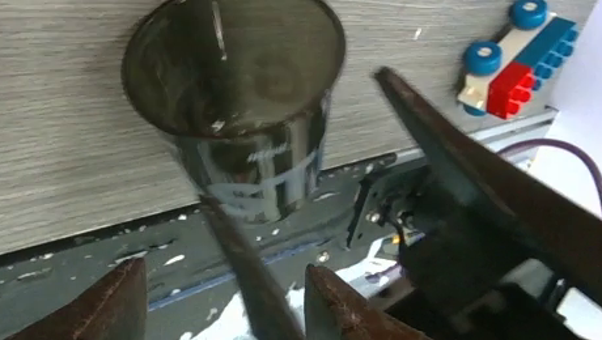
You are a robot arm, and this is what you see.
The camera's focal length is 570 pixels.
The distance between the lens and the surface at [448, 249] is 24.7 cm.
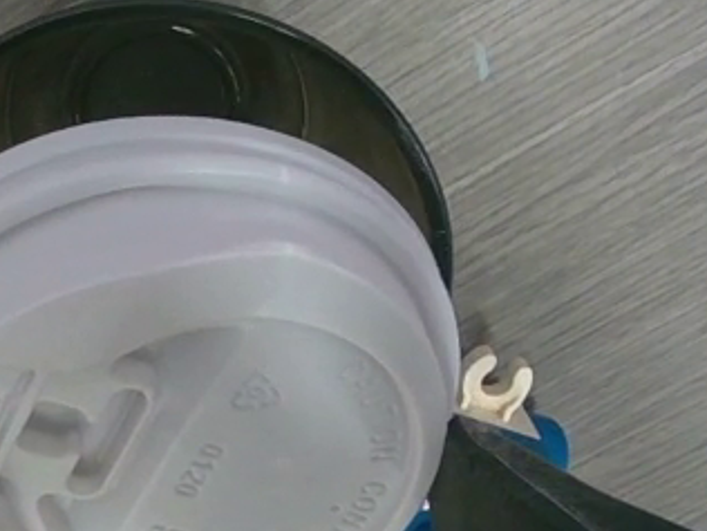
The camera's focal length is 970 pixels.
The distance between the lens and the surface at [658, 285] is 27.3 cm.
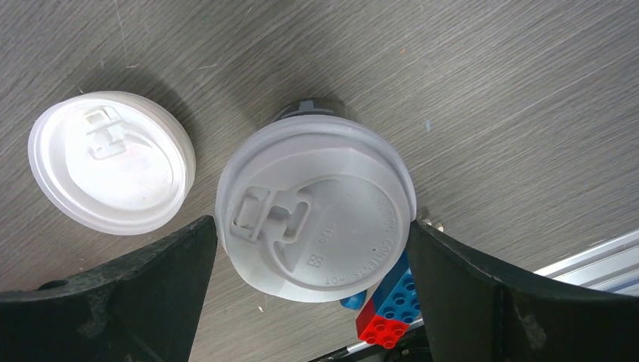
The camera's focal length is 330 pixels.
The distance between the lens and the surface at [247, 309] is 31.8 cm.
